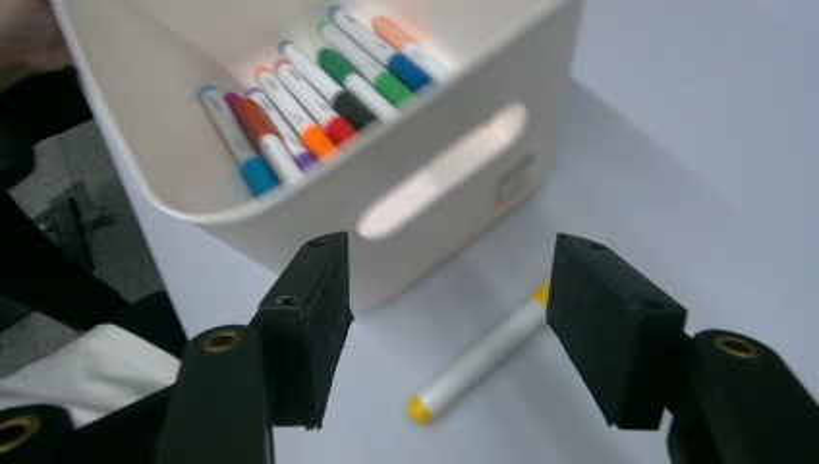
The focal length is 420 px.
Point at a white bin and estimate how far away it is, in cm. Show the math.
Location: (452, 194)
Edges: (124, 154), (549, 154)
Span in pixels = 549 - 124 = 425 px
True span: about 18.4 cm
Depth = focal length * true span / span in pixels = 420 * 18.4 / 425 = 18.2 cm
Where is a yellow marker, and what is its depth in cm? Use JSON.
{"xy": [524, 323], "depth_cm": 22.2}
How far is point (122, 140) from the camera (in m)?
0.138
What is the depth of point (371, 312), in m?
0.255
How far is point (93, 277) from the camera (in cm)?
49.2
